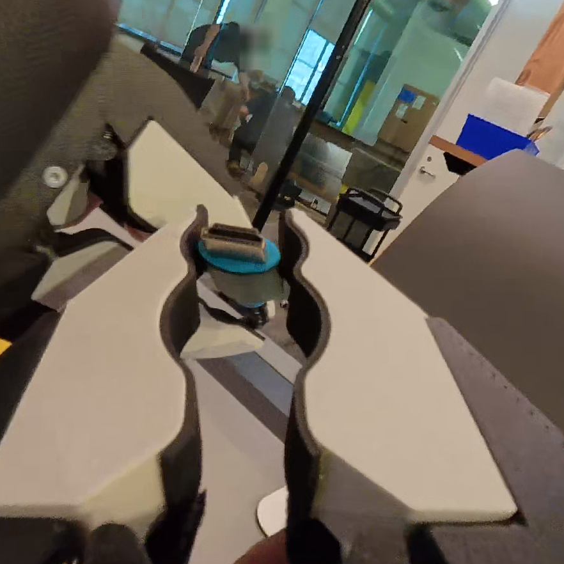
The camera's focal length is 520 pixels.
In camera coordinates, the point at (369, 437) has a depth of 3 inches.
Between the point at (242, 515) and the point at (283, 379), the object deeper in the scene is the point at (283, 379).
Out of the point at (249, 199) and the point at (121, 516), the one further from the camera is the point at (249, 199).
Comparing how far the point at (106, 486) and the point at (309, 91) are from the camera, the nearer is the point at (106, 486).
